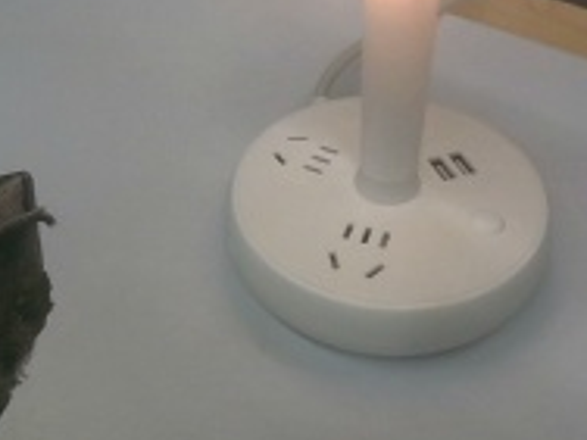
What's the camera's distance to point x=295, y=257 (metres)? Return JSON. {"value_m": 0.224}
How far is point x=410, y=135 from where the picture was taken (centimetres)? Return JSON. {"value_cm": 22.3}
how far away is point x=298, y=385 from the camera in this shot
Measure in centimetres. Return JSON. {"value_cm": 22.5}
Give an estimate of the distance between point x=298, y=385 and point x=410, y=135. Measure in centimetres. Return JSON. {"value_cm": 9.0}
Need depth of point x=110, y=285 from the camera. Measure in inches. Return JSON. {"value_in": 10.1}
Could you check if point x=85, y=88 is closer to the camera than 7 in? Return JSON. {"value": false}
